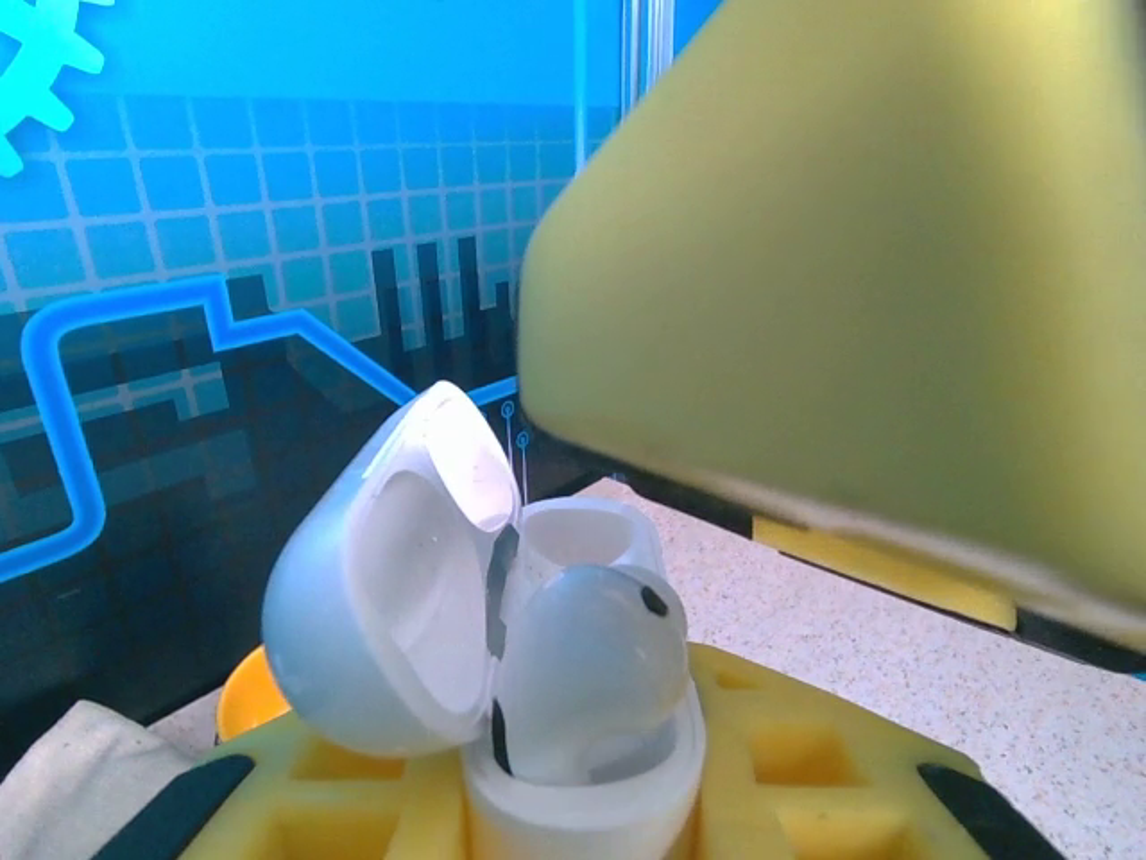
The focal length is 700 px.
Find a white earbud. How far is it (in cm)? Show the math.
Pixel: (595, 662)
Opposite edges: (498, 676), (688, 676)
Apparent span = 688 - 498 = 190 px
Physical span ~ 1.8 cm
Distance = focal length * physical span / apparent span = 700 * 1.8 / 190 = 6.6 cm
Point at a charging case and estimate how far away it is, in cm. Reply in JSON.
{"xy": [384, 604], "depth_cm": 5.3}
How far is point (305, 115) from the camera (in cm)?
47.4
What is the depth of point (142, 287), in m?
0.424
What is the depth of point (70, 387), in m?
0.408
